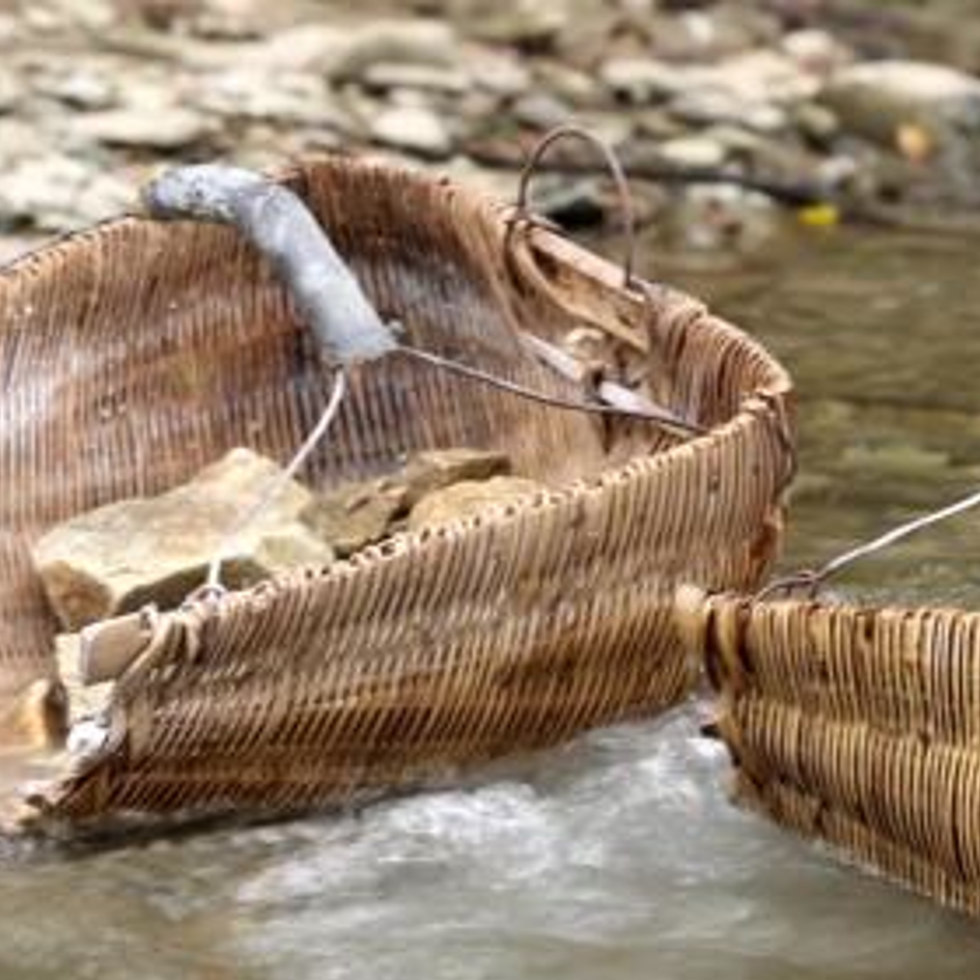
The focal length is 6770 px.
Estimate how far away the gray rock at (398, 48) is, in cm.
1703.1
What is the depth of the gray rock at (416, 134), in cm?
1596.1
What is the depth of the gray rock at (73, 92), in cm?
1546.1
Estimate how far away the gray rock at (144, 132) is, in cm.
1513.3
